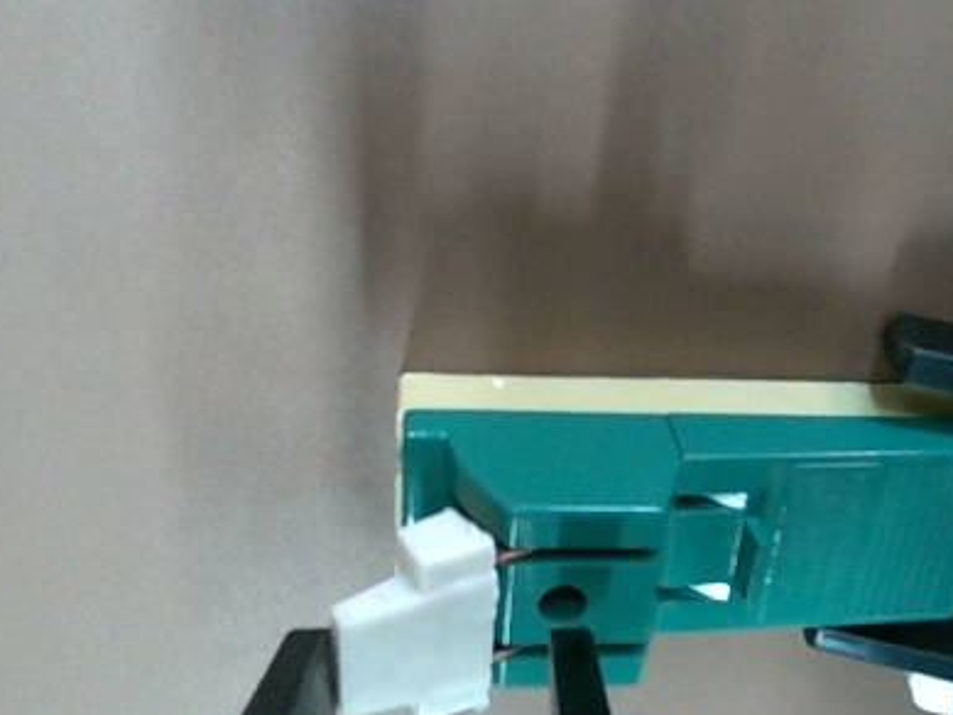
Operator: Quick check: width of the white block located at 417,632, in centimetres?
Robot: 2.6 centimetres
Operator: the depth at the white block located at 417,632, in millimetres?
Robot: 153 millimetres
